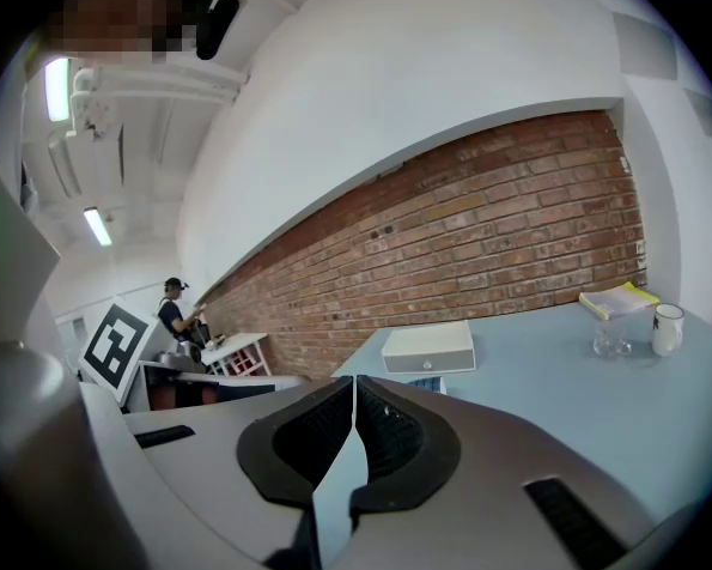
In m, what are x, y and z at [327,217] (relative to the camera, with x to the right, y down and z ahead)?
(-0.147, -0.349, 0.900)

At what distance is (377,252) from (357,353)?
1.456 ft

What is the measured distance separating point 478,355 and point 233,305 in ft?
7.62

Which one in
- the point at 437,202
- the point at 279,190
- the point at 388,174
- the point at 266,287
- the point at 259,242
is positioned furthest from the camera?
the point at 266,287

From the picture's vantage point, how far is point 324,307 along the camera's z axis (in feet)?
3.48

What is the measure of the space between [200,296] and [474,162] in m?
3.57

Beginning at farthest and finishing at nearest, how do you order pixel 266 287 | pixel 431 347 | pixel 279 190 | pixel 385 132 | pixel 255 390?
pixel 266 287, pixel 279 190, pixel 385 132, pixel 431 347, pixel 255 390

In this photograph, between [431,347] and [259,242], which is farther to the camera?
[259,242]

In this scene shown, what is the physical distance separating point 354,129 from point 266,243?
0.88 metres

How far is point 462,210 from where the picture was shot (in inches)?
22.87

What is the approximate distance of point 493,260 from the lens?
562mm

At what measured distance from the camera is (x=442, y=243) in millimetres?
650

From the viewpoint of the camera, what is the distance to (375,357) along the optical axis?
0.62 meters

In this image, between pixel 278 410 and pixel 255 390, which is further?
pixel 255 390

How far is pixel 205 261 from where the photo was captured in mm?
1827

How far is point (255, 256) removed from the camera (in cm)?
136.4

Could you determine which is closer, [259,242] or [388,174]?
[388,174]

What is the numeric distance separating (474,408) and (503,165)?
76.7cm

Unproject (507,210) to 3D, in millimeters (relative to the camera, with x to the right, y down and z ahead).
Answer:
(522, -261, 496)

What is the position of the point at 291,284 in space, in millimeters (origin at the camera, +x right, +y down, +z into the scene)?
(-435, -5, 1184)

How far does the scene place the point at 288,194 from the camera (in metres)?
0.83

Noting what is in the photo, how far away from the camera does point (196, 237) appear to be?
189.1 cm

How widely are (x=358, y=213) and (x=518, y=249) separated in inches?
26.06
